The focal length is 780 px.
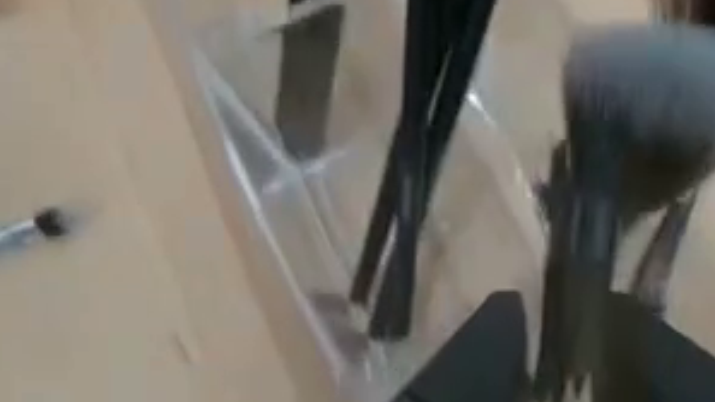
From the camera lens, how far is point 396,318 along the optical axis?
205 mm

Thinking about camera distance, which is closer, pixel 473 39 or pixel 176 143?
pixel 473 39

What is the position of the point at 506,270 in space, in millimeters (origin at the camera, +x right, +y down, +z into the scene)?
(42, 20, 215)

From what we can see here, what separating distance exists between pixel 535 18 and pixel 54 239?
0.15 metres

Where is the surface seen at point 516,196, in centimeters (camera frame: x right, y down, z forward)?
(4.6, -0.1, 22.1)

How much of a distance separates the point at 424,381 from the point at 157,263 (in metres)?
0.17

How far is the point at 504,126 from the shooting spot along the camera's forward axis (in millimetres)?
228

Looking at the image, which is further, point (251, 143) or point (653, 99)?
point (251, 143)

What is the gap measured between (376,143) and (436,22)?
0.245 ft

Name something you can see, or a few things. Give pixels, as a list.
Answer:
- brush handle (571,294)

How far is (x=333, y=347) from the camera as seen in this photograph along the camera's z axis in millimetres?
218

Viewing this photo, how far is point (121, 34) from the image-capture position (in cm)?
25.3

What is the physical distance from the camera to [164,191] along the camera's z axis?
23.7 centimetres

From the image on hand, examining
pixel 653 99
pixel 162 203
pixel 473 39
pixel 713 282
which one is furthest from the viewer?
pixel 162 203

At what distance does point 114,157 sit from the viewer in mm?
242

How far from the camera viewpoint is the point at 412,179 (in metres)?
0.18

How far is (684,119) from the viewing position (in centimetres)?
9.2
